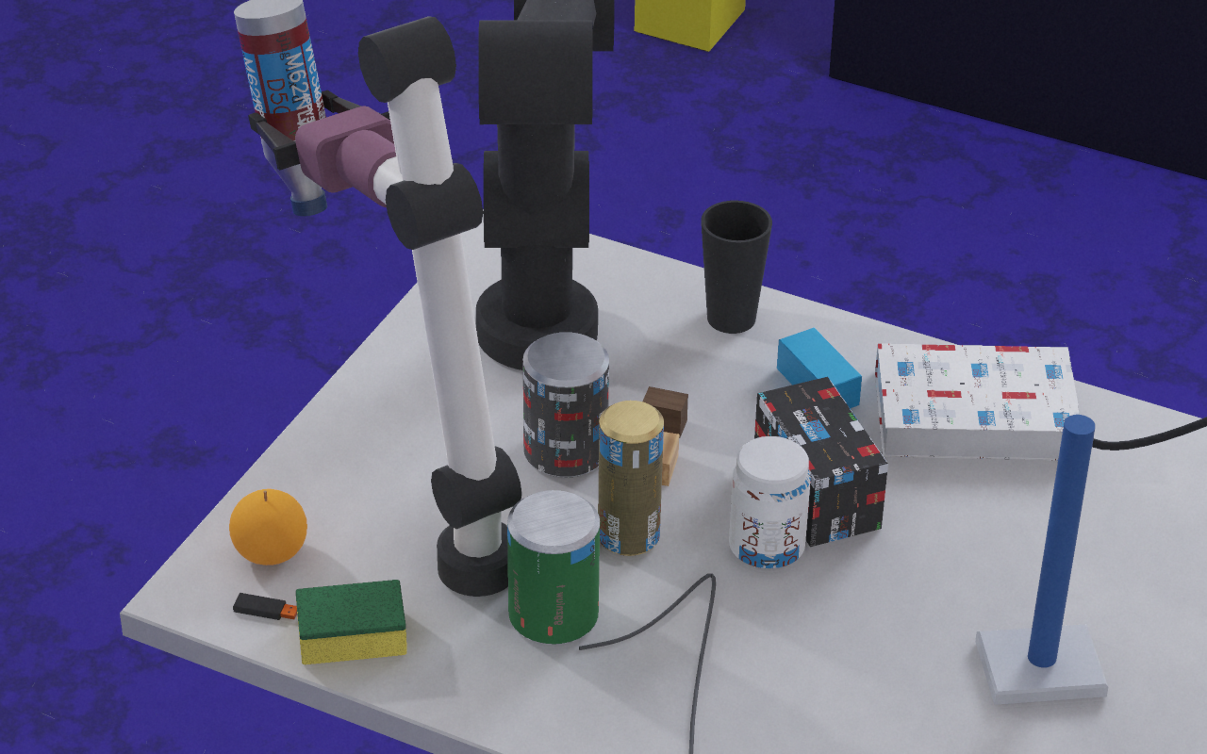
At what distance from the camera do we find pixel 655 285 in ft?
8.549

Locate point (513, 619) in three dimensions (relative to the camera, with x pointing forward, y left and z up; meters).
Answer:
(2.236, 0.073, -0.198)

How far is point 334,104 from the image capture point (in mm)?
2308

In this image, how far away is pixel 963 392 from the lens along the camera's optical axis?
95.83 inches

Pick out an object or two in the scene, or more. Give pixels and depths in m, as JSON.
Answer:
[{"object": "cup", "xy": [734, 262], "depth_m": 2.488}, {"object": "can", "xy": [553, 566], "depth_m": 2.171}]

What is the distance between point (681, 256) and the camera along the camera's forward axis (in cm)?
387.1

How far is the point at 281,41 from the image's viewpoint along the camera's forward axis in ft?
7.424

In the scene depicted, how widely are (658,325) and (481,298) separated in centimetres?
16.8

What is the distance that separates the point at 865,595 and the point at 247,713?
3.667 feet

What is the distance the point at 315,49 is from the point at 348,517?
2.042m

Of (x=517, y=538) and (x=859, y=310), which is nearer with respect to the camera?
(x=517, y=538)

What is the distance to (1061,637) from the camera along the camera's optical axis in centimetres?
222.5

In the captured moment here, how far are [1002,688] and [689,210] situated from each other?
1854mm

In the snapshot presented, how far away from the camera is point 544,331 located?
2493 millimetres

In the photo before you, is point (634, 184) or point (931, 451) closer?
point (931, 451)

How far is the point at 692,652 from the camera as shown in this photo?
2.227 m

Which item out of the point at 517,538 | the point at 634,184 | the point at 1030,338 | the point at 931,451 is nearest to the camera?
the point at 517,538

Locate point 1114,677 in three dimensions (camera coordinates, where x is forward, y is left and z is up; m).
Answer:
(2.212, -0.412, -0.243)
